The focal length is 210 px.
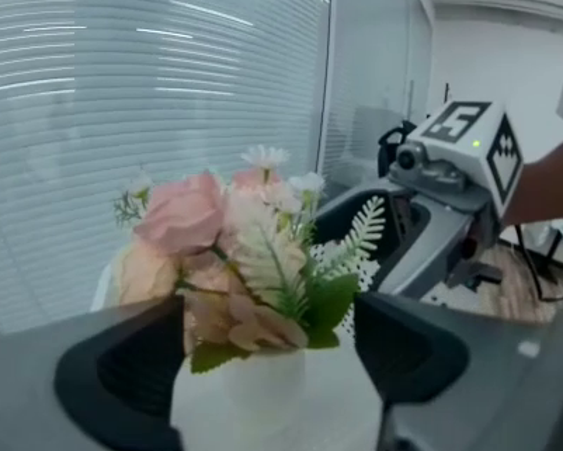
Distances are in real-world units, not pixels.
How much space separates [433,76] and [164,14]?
2744 mm

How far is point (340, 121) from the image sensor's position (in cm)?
79.2

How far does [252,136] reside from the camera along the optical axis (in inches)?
21.65

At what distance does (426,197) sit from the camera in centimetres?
15.6

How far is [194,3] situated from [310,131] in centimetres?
53.6

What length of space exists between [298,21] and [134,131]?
57.7cm

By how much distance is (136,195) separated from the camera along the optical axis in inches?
5.18

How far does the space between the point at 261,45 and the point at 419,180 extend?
54.0cm

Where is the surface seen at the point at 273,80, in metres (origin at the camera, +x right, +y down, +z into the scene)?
(-0.018, -0.408, 0.513)

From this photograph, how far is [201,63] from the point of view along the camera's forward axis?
1.192 feet

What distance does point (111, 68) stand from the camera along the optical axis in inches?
9.77

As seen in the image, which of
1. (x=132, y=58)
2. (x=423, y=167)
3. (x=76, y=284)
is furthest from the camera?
(x=76, y=284)

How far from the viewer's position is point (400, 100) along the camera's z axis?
1236mm

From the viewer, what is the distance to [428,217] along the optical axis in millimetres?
140

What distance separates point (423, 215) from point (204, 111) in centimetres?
47.4

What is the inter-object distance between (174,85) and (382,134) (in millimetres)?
1210

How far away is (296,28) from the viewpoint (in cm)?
47.8

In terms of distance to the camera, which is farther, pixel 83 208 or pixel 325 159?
pixel 325 159

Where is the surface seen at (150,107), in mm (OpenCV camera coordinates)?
(-263, -233, 337)

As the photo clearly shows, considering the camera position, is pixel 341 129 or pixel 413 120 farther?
pixel 413 120

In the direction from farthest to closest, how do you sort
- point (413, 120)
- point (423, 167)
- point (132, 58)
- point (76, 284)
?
point (413, 120)
point (76, 284)
point (132, 58)
point (423, 167)

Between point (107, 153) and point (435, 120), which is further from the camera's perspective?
point (107, 153)

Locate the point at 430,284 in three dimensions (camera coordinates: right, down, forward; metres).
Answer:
(0.097, 0.041, 0.125)
